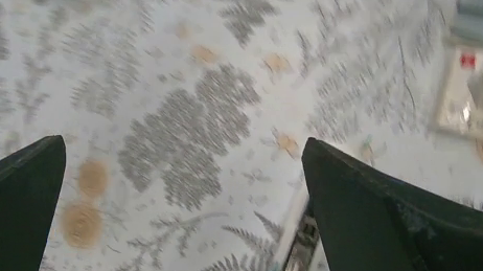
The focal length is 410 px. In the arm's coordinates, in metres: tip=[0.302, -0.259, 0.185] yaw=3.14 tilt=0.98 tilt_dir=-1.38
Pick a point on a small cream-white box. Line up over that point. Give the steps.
Small cream-white box: pixel (472, 84)
Spot straight below the gripper: (249, 138)
Offset right in the image: about 0.146 m
Offset up in the image: about 0.036 m
Image right, in the arm's axes = (cos(yaw), sin(yaw)) = (cos(3.14), sin(3.14)) = (-1.000, 0.002)
Image up, in the arm's axes = (-sin(yaw), cos(yaw)) = (-0.002, -1.000)
Move = offset right * image right + offset up * image up = 0.146 * (-1.000, 0.002) + 0.036 * (-0.002, -1.000) = (-0.146, -0.036) m
Target = tip + move = (0.302, -0.259) + (-0.146, -0.036) = (0.156, -0.295) m
Distance to move = sqrt((-0.146)^2 + (-0.036)^2) = 0.150 m
Lined up before the move (within 0.02 m)? 0.150 >= 0.02, so no
